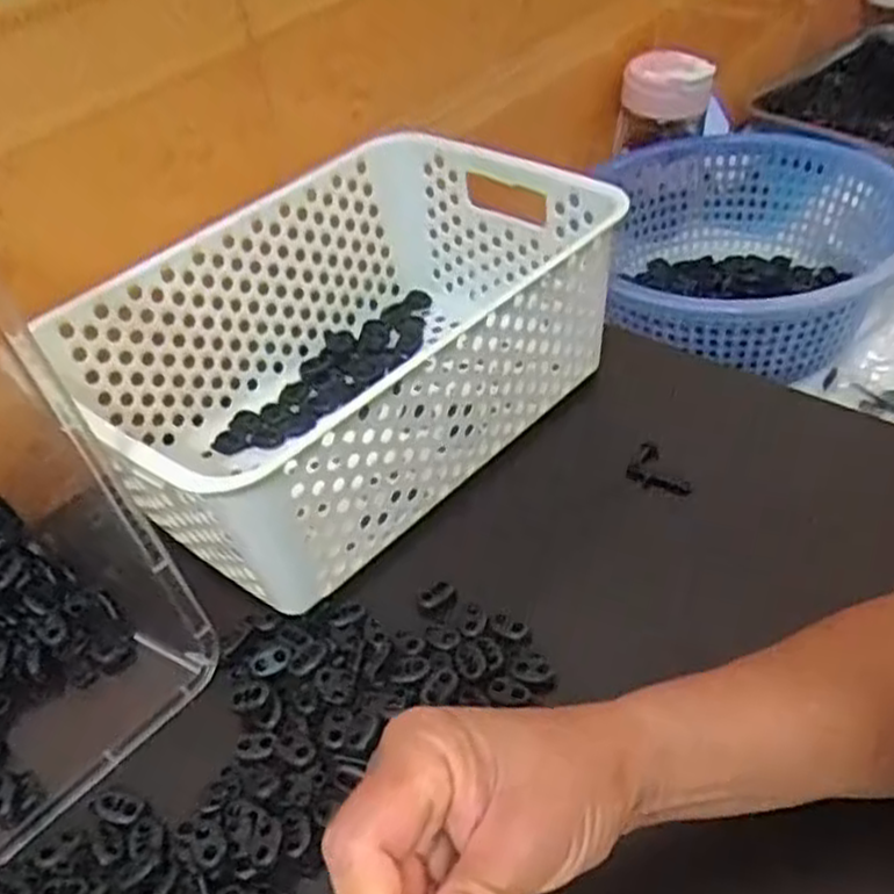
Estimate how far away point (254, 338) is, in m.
0.465
